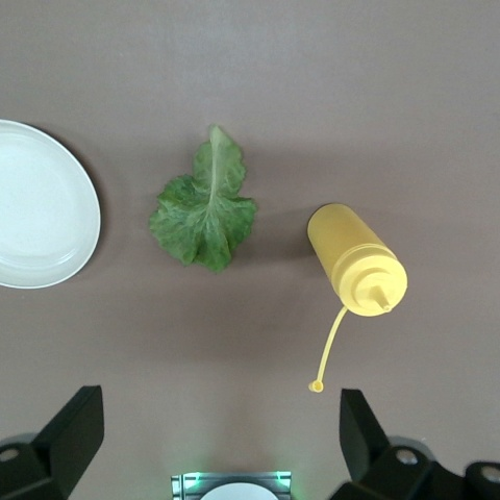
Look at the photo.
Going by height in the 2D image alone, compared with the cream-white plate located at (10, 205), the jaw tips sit lower.
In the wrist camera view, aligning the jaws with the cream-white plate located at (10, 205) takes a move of 27 cm left and 8 cm up.
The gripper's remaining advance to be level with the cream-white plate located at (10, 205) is 32 cm.
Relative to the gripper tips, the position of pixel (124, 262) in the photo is higher.
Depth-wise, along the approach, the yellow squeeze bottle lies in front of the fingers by 19 cm.
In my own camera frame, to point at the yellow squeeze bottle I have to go up.
